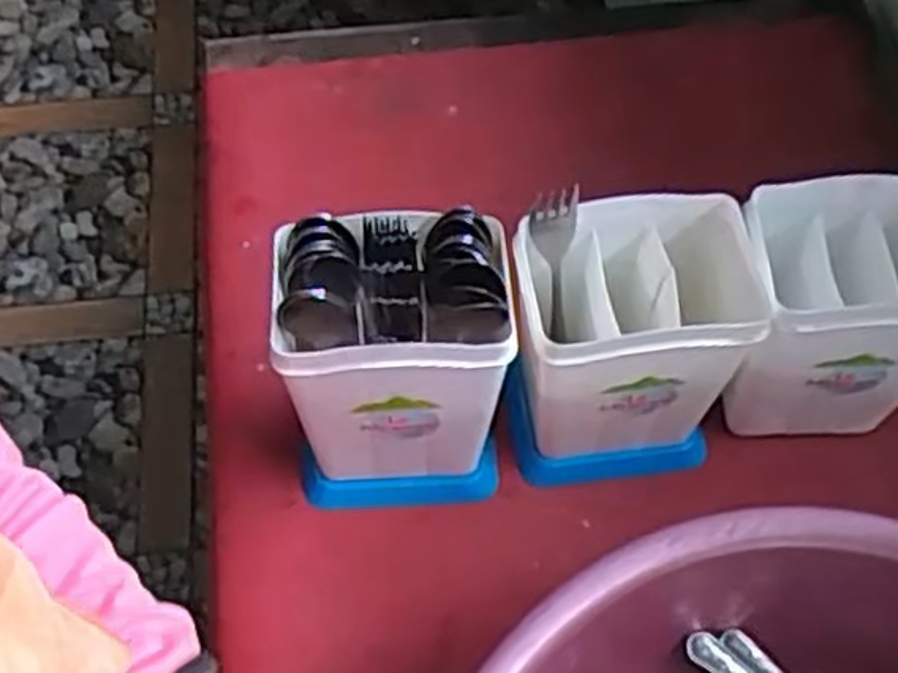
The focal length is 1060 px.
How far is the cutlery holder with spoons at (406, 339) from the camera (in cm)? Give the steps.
Edges: (391, 210), (391, 506)
True size: about 16.7 cm
Apparent size = 506 - 210 = 296 px
Depth = focal length * true size / apparent size = 1060 * 16.7 / 296 = 59.8 cm
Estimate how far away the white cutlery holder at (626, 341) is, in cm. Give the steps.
Edges: (640, 194), (640, 448)
True size: about 15.0 cm
Apparent size = 448 - 194 = 254 px
Depth = focal length * true size / apparent size = 1060 * 15.0 / 254 = 62.6 cm
